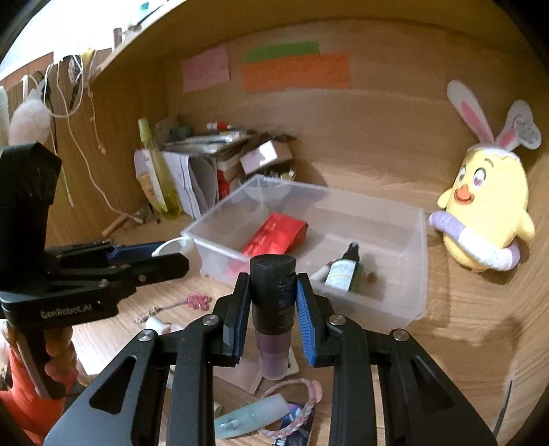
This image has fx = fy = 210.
For this image, determine the depth of the dark-capped bottle at pixel (273,302).
107 mm
What depth does the camera see pixel (337,109) at?
312 mm
Please tell me the depth of pixel (167,106) as seen from the camera.
466 mm
How far away does pixel (103,211) sit from the point where this was shot?
388 mm
What's the z-distance of pixel (188,254) from the camera?
153 mm
How far does the dark-capped bottle at pixel (273,302) sit from pixel (337,109)?
338 mm
Where along the depth axis is pixel (272,388), counting from the camera?
153 mm
